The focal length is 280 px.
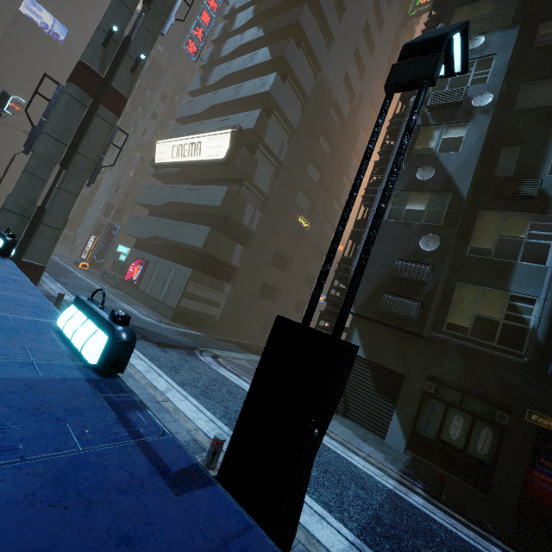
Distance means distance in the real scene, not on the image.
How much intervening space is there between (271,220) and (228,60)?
15.9m

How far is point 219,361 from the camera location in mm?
12352

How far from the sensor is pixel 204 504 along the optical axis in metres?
1.43

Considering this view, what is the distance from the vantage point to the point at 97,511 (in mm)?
1177

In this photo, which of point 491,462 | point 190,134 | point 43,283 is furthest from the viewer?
point 190,134

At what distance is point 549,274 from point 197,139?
21759 mm

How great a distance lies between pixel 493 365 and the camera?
29.6 feet

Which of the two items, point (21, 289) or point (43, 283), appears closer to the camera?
point (21, 289)

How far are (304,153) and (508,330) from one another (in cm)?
1972

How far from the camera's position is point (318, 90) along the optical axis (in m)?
23.3

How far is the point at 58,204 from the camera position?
12.6 m

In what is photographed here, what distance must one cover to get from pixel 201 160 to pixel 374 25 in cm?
2386

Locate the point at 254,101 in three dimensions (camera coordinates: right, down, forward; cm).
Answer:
(-159, -1317, 2081)

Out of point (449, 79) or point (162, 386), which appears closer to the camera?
point (162, 386)

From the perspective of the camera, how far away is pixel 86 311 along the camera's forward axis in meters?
2.85

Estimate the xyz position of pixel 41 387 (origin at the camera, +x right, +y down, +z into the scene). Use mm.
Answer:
(-1602, 764, 1888)

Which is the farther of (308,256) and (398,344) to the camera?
(308,256)

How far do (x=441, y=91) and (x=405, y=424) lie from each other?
12891 mm

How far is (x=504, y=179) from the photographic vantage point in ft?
33.4

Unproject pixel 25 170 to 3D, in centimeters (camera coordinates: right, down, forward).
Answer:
(-1052, -444, 1159)

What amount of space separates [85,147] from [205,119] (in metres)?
14.5

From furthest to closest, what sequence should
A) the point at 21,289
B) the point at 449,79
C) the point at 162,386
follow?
the point at 449,79 → the point at 162,386 → the point at 21,289

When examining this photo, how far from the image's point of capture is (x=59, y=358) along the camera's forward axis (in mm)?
2406
